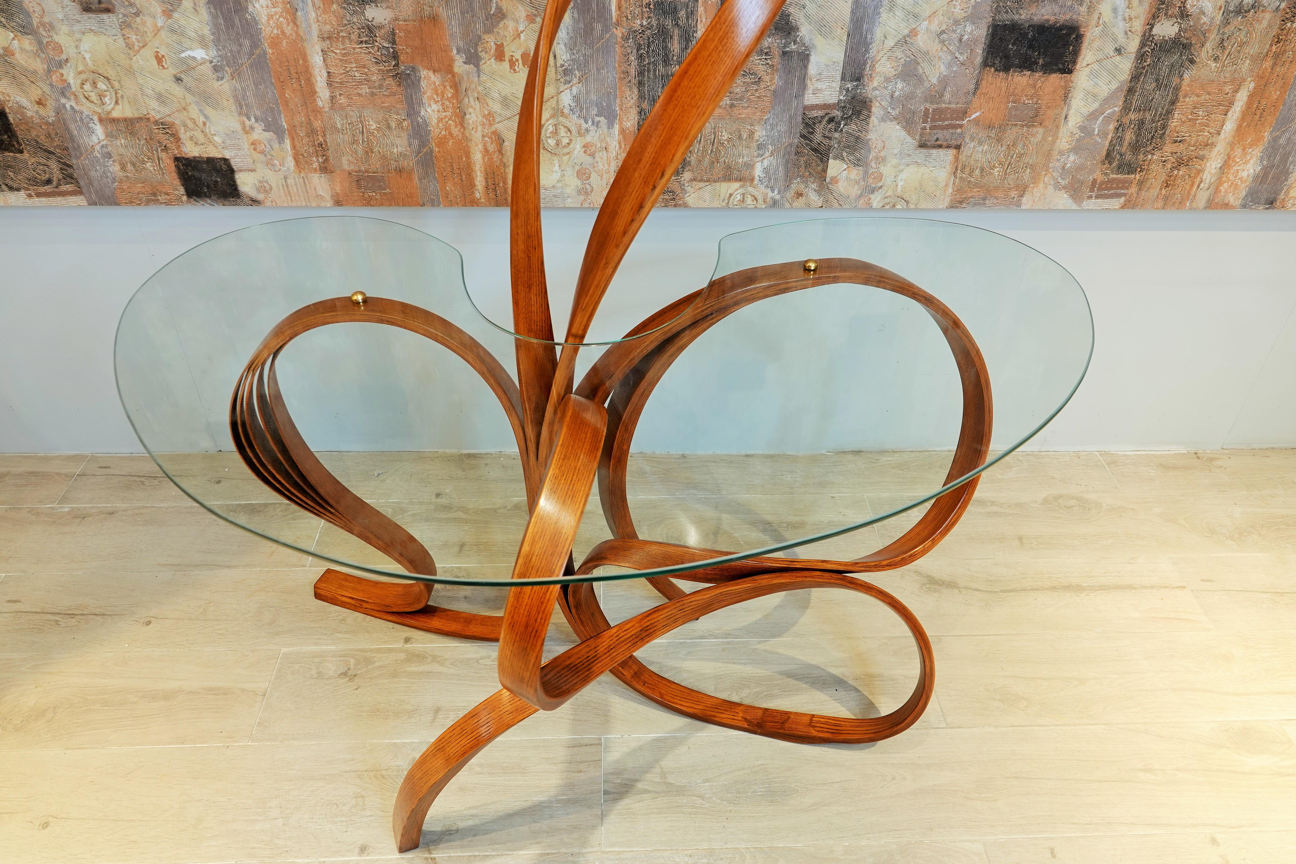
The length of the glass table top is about 1.20 m.
